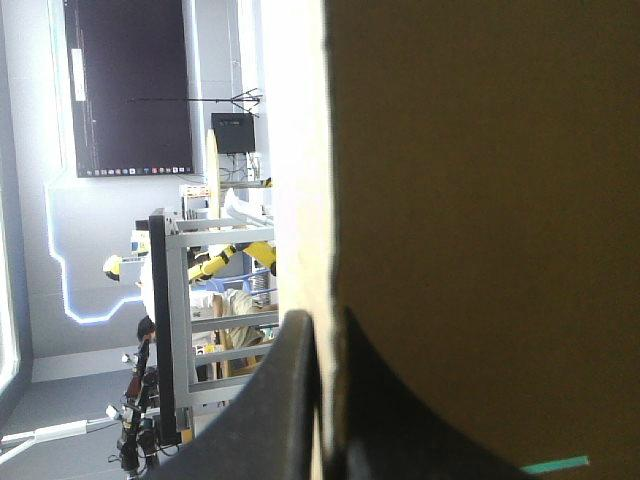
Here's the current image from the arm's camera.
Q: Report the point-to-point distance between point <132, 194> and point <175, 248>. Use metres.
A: Approx. 1.38 m
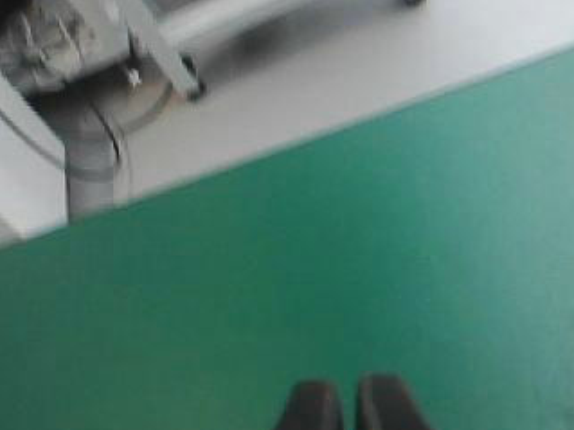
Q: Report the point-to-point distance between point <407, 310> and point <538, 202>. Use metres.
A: Approx. 0.09 m
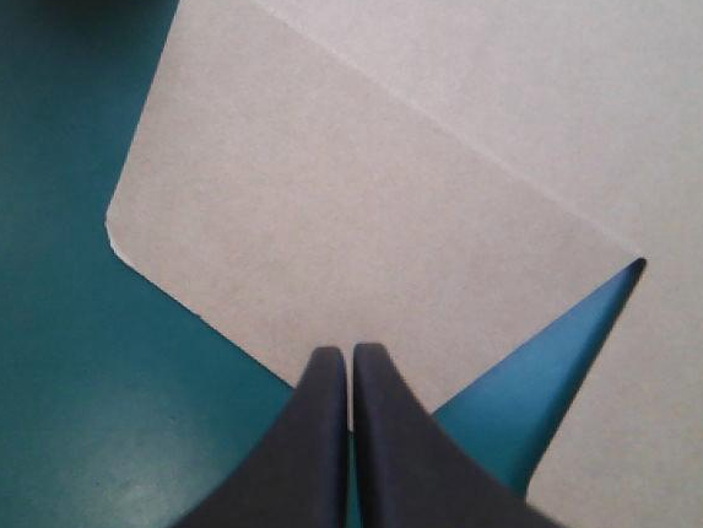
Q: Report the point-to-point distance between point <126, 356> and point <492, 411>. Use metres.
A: Approx. 0.11 m
